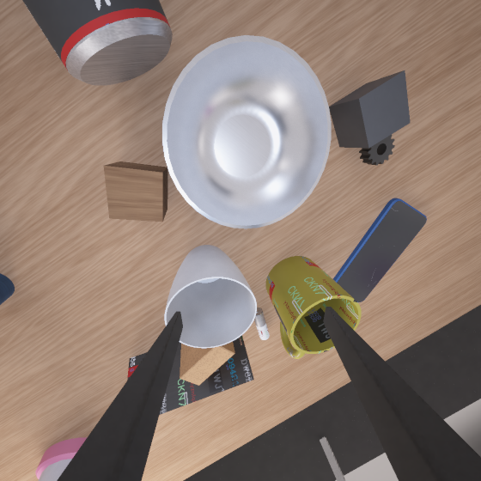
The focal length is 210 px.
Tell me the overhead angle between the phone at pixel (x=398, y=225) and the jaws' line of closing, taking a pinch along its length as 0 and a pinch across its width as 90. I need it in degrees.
62°
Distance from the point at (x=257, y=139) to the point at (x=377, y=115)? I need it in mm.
99 mm
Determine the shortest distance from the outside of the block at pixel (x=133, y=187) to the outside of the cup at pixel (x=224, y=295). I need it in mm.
41 mm
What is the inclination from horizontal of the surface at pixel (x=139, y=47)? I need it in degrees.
90°
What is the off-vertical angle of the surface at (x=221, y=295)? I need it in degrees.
12°
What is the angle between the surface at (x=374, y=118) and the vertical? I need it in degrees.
90°
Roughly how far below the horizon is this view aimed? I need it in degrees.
63°
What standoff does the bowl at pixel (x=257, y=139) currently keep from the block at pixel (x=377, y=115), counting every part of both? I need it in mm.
25 mm
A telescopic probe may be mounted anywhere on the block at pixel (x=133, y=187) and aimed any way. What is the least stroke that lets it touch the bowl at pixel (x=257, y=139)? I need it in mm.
5 mm
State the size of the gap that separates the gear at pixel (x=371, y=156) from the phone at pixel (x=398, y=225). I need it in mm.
56 mm
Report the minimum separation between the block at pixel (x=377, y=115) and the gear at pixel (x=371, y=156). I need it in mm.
5 mm
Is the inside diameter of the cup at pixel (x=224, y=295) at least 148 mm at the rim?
nope
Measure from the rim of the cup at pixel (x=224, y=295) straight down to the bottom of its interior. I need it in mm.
77 mm
